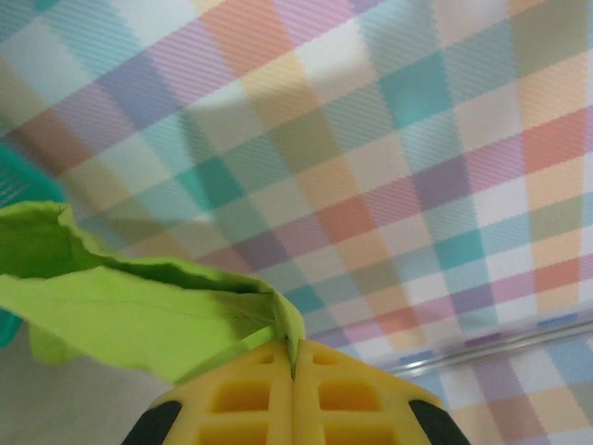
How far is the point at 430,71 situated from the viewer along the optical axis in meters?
0.50

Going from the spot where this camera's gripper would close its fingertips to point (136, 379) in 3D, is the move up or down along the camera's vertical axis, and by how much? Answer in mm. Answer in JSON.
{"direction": "down", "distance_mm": 265}

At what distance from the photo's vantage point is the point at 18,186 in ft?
1.73

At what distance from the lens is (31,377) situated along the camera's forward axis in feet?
1.72

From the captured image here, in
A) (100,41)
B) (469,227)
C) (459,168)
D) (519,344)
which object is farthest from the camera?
(519,344)

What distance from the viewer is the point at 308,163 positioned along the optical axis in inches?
23.19

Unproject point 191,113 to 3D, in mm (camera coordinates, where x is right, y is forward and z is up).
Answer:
(-146, 531, 161)

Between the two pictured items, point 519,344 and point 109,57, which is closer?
point 109,57

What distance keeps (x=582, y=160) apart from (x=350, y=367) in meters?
0.71

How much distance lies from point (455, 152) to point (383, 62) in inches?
7.71

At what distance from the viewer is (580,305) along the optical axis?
0.84 m

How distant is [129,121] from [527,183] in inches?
25.92

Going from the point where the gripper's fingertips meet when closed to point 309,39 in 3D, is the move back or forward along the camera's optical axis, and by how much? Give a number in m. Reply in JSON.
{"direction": "forward", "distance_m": 0.378}

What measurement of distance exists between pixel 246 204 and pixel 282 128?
0.16m

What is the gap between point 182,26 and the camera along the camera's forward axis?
1.502 ft

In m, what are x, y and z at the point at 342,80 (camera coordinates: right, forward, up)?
(0.071, 0.505, 0.200)

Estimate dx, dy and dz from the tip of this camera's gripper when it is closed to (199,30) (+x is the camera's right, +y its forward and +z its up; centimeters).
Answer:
(-11.7, 36.8, 28.2)

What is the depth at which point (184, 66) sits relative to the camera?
1.603 feet

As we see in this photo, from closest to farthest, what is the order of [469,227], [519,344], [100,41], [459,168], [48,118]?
[100,41]
[48,118]
[459,168]
[469,227]
[519,344]

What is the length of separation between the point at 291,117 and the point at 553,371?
33.76 inches

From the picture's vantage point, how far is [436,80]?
50.8 cm

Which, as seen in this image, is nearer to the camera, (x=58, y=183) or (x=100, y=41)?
(x=100, y=41)

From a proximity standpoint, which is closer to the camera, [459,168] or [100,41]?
[100,41]

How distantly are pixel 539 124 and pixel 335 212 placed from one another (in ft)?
1.13

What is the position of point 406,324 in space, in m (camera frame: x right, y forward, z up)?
(0.281, 0.884, -0.247)

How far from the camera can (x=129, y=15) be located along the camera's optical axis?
44.8cm

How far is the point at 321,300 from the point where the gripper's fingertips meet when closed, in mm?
738
